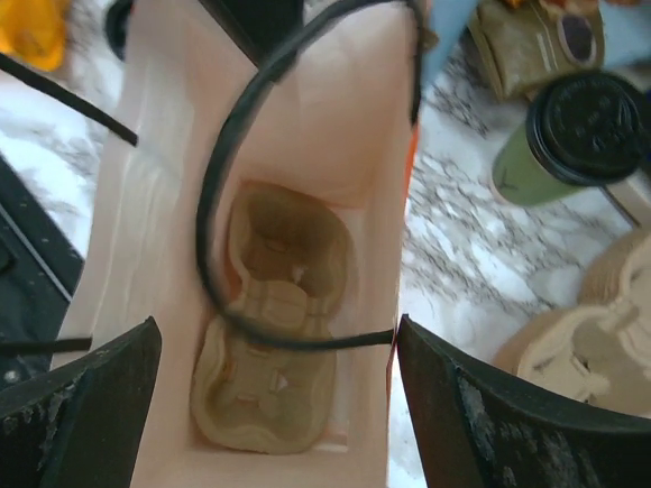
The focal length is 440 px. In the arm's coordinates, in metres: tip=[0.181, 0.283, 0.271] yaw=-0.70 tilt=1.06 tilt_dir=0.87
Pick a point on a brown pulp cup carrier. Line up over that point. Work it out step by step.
Brown pulp cup carrier: at (585, 352)
Where the gripper would land: (286, 345)
Offset right in the image: about 0.242 m
Offset up in the image: about -0.009 m
Image right, in the arm's axes = (cos(yaw), sin(yaw)) = (cos(-0.70), sin(-0.70)) = (0.765, -0.644)
Image up, in the arm's axes = (-sin(yaw), cos(yaw)) = (0.644, 0.765)
Move = offset right * image right + offset up * image up = 0.242 * (0.765, -0.644) + (-0.009) * (0.644, 0.765) = (0.179, -0.163) m
New position = tip + move = (0.181, 0.283) + (0.179, -0.163) = (0.360, 0.120) m
Distance to move = sqrt(0.179^2 + (-0.163)^2) = 0.242 m
Lined up to begin with (within 0.02 m)? 0.242 >= 0.02, so no
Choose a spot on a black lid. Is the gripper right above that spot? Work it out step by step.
Black lid: at (592, 129)
Where the gripper would land: (286, 345)
Offset right in the image: about 0.223 m
Offset up in the image: about 0.148 m
Image right, in the arm's axes = (cos(yaw), sin(yaw)) = (cos(-0.70), sin(-0.70)) = (0.765, -0.644)
Image up, in the arm's axes = (-sin(yaw), cos(yaw)) = (0.644, 0.765)
Move = offset right * image right + offset up * image up = 0.223 * (0.765, -0.644) + 0.148 * (0.644, 0.765) = (0.266, -0.030) m
New position = tip + move = (0.181, 0.283) + (0.266, -0.030) = (0.447, 0.253) m
Distance to move = sqrt(0.266^2 + (-0.030)^2) = 0.268 m
Lined up (within 0.02 m)? 0.268 >= 0.02, so no
